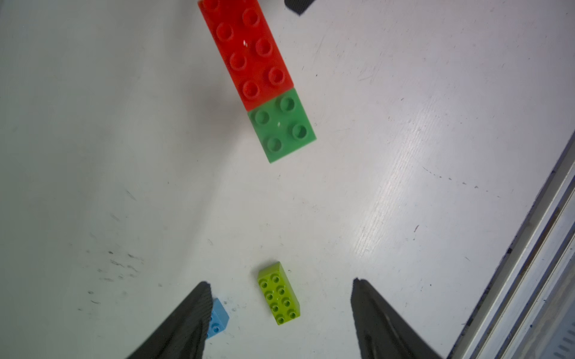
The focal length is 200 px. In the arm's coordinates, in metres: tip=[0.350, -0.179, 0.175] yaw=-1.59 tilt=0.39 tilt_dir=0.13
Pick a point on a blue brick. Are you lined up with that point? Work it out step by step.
Blue brick: at (218, 323)
Going straight down, the gripper lands at: (292, 207)
Gap right in the image ≈ -0.093 m
Gap up in the image ≈ -0.137 m
Image right, in the arm's axes = (cos(yaw), sin(yaw)) = (cos(-1.59), sin(-1.59)) = (-0.019, -1.000)
Image up, in the arm's axes = (-sin(yaw), cos(yaw)) = (1.000, -0.019)
Move = gap right · image right + gap up · image up = -0.093 · (-0.019, -1.000) + (-0.137) · (1.000, -0.019) = (-0.135, 0.096) m
Goal = tip + move = (0.350, -0.179) + (-0.135, 0.096) = (0.215, -0.083) m
Length of the move = √((-0.135)² + 0.096²) = 0.166 m
Lined up (within 0.02 m)? 0.166 ≥ 0.02, so no
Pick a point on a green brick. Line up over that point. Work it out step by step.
Green brick: at (274, 284)
Going straight down, the gripper lands at: (292, 207)
Gap right in the image ≈ -0.022 m
Gap up in the image ≈ -0.087 m
Image right, in the arm's axes = (cos(yaw), sin(yaw)) = (cos(-1.59), sin(-1.59)) = (-0.019, -1.000)
Image up, in the arm's axes = (-sin(yaw), cos(yaw)) = (1.000, -0.019)
Move = gap right · image right + gap up · image up = -0.022 · (-0.019, -1.000) + (-0.087) · (1.000, -0.019) = (-0.087, 0.024) m
Goal = tip + move = (0.350, -0.179) + (-0.087, 0.024) = (0.263, -0.155) m
Length of the move = √((-0.087)² + 0.024²) = 0.090 m
Lined up already (within 0.02 m)? 0.090 ≥ 0.02, so no
